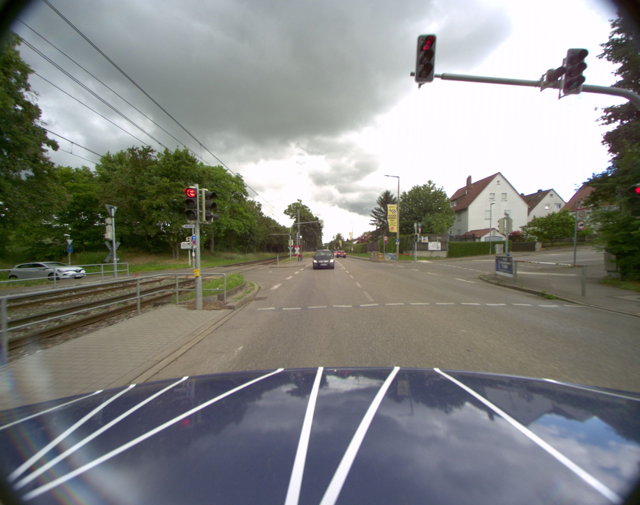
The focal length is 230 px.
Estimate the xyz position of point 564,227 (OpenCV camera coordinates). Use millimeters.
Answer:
(28770, -2968, 26284)

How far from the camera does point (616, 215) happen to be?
29.0 feet

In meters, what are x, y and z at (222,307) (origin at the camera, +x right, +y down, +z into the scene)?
(-2.70, 1.54, 6.23)

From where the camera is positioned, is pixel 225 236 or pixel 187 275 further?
pixel 225 236

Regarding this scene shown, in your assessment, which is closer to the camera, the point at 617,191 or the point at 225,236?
the point at 617,191

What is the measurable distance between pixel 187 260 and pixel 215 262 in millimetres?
3389

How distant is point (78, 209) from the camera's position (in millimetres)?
26449

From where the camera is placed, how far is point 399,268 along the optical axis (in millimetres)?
18145

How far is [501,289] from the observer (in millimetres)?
9127

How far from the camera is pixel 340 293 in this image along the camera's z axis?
835cm

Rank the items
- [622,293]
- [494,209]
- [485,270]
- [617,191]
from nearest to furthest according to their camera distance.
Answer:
[622,293] → [617,191] → [485,270] → [494,209]

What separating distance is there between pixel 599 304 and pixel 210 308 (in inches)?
431

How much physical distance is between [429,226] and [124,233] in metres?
39.4

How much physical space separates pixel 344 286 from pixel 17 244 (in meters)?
44.7

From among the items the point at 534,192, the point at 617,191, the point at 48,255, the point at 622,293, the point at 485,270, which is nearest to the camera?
the point at 622,293

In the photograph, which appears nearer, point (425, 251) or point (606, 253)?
point (606, 253)

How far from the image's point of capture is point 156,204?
980 inches

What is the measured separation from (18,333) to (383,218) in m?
51.9

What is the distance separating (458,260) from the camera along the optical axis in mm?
23482

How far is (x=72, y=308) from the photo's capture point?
23.9 ft

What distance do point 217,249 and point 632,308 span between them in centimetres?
4353

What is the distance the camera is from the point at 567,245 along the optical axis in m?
26.9

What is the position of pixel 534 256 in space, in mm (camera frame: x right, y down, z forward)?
(20399, 431, 21230)
